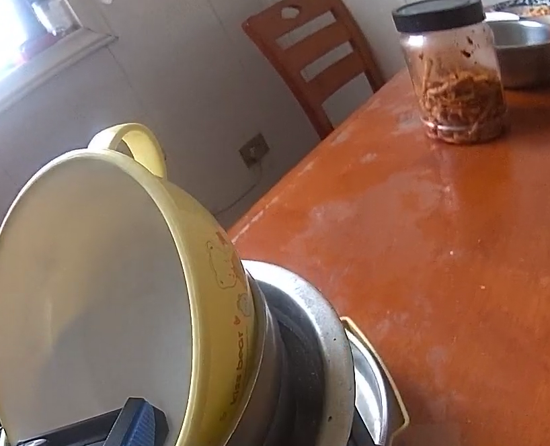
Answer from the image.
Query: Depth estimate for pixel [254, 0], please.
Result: approximately 130.2 centimeters
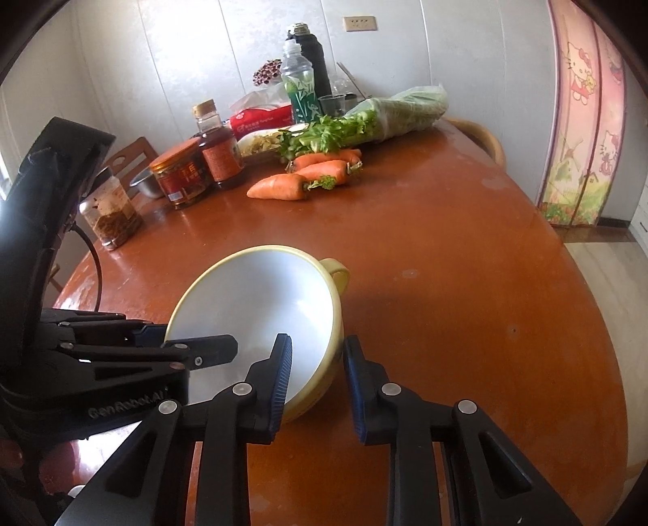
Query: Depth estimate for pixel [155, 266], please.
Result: approximately 27.5 centimeters
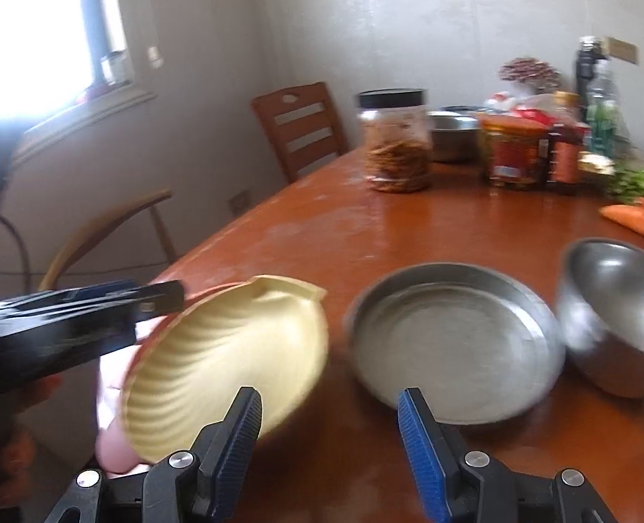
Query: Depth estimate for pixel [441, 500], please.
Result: approximately 6.0 centimeters
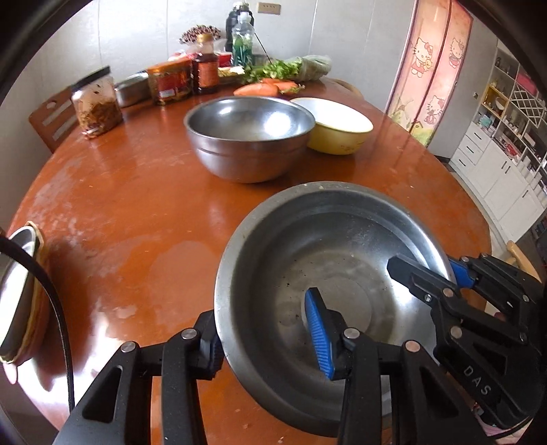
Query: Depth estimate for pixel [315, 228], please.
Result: approximately 14.5 centimeters
